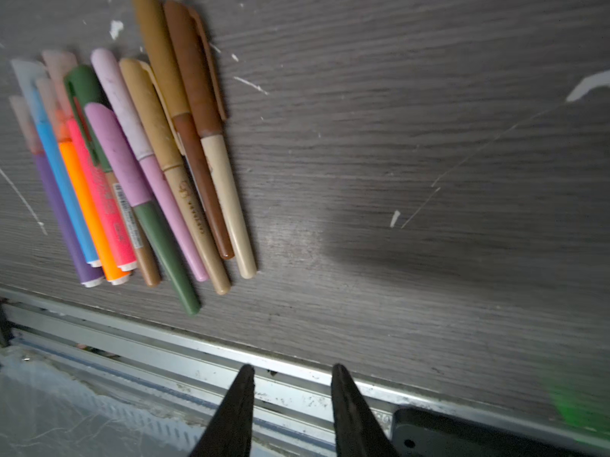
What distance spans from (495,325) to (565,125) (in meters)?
0.086

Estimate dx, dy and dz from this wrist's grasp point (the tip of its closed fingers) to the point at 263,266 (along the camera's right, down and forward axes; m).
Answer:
(-0.025, -0.029, 0.066)

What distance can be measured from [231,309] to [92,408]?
25.2 cm

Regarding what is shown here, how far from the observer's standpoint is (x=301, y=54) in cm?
12.0

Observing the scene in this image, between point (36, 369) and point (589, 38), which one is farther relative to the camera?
point (36, 369)

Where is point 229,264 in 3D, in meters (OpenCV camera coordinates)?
(-0.050, 0.022, 0.169)

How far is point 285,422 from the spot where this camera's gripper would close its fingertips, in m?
0.127

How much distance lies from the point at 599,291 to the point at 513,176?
59 millimetres

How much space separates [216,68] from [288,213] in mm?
80

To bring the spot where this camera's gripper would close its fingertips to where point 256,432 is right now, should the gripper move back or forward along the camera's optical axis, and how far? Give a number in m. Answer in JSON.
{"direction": "back", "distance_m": 0.031}

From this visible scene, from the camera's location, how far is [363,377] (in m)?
0.162

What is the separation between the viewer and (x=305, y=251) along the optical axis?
0.487 ft

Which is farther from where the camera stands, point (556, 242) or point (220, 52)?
point (220, 52)

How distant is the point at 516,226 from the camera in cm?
11.4

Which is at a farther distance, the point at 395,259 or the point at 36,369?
the point at 36,369

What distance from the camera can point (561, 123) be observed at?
100mm

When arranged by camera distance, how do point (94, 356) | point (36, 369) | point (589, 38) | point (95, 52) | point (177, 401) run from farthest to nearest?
point (36, 369) → point (94, 356) → point (177, 401) → point (95, 52) → point (589, 38)

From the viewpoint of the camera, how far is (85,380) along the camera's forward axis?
267mm

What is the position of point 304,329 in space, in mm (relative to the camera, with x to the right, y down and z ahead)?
(-1, 61, 165)

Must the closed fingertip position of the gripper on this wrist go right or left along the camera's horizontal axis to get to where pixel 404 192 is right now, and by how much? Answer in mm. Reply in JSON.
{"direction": "right", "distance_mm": 49}

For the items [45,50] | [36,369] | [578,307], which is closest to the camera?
[578,307]

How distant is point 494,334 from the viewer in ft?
0.425

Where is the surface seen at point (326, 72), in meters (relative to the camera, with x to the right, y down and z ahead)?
(0.010, -0.067, 0.119)

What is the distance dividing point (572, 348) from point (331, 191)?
5.16 inches

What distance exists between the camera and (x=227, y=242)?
154 millimetres

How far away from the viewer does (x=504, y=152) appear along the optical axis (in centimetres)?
10.7

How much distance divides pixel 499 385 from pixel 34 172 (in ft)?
1.146
